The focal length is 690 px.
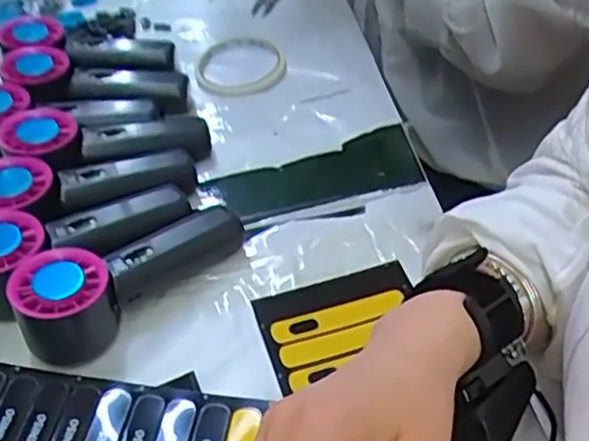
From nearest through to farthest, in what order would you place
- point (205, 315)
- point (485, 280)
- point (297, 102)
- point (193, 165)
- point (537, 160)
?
point (485, 280) < point (537, 160) < point (205, 315) < point (193, 165) < point (297, 102)

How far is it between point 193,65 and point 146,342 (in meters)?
0.327

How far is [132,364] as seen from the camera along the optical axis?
43.2 centimetres

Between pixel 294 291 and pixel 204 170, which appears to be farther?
pixel 204 170

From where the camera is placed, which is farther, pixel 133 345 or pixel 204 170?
pixel 204 170

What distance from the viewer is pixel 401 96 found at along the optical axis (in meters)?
0.750

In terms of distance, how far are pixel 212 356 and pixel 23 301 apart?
116 millimetres

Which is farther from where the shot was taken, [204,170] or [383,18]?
[383,18]

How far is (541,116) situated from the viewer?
76.0 centimetres

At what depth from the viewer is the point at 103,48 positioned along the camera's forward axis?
65.4 cm

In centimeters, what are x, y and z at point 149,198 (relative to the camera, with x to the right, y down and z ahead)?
(-10.3, -1.5, 49.5)

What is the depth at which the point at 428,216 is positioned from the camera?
1.652ft

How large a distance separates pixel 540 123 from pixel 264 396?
1.680 feet

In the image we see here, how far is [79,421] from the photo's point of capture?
39.7cm

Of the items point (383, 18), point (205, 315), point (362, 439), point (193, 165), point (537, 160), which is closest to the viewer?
point (362, 439)

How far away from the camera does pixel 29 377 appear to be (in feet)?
1.368

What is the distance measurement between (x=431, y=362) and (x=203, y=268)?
8.88 inches

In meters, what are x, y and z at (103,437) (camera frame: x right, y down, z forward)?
(-0.107, 0.122, 0.390)

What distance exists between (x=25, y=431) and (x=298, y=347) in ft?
0.541

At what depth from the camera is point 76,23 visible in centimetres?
78.2

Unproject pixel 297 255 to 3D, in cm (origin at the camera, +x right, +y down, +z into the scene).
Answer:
(0.2, 2.5, 49.6)

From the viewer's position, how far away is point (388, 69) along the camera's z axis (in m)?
0.736

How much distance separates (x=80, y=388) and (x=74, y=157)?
19.6 centimetres
